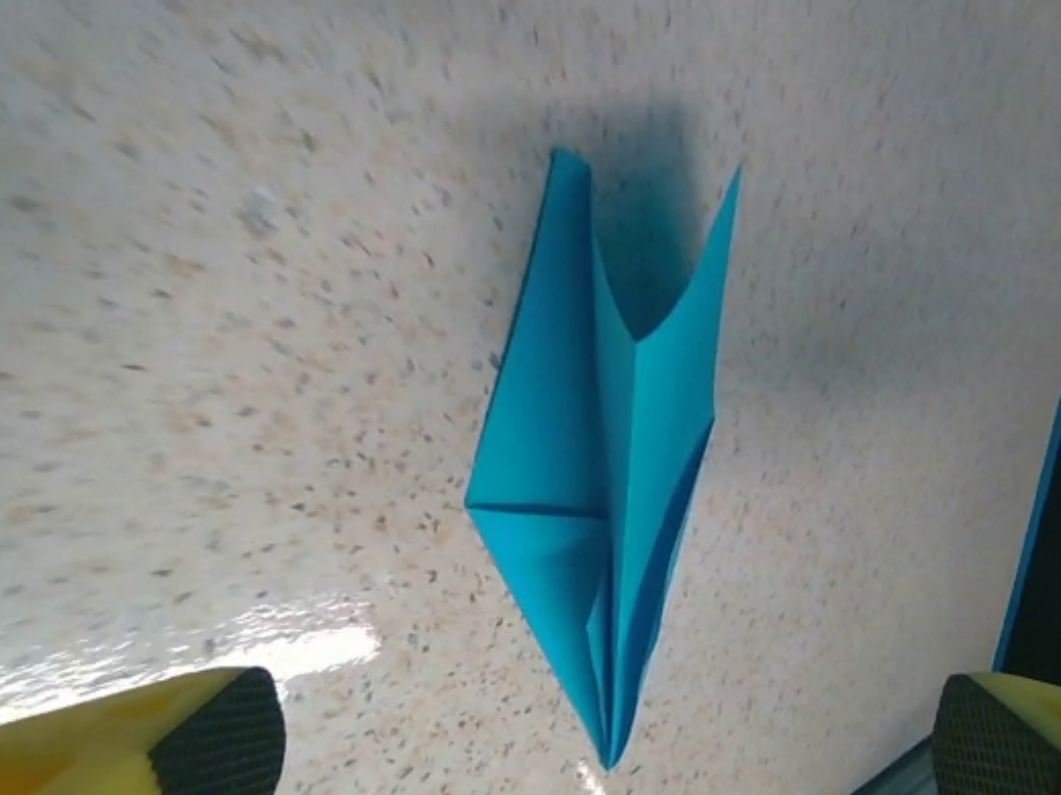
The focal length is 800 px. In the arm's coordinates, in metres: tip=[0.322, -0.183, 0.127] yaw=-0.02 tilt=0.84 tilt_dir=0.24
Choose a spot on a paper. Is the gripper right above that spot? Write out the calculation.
Paper: at (591, 444)
Spot straight below the gripper: (215, 477)
Offset right in the image ≈ 0.112 m
Offset up in the image ≈ -0.019 m, after correcting for the viewing angle (in raw pixels, the point is above the landing spot)
Image right, in the arm's axes = (cos(yaw), sin(yaw)) = (cos(-0.02), sin(-0.02)) = (1.000, -0.020)
Image up, in the arm's axes = (-sin(yaw), cos(yaw)) = (0.020, 1.000)
Move = offset right × image right + offset up × image up = 0.112 × (1.000, -0.020) + (-0.019) × (0.020, 1.000) = (0.112, -0.021) m
New position = tip + move = (0.322, -0.183) + (0.112, -0.021) = (0.434, -0.204) m
Distance to move = √(0.112² + (-0.021)²) = 0.114 m
Lined up (within 0.02 m)? 0.114 ≥ 0.02, so no
